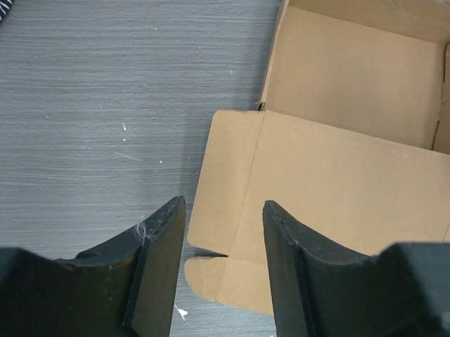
Question: hmm, the box at (342,154)... left of my hand or right? Use a full sentence.
Answer: To grasp the box at (342,154), the jaws have to slide right.

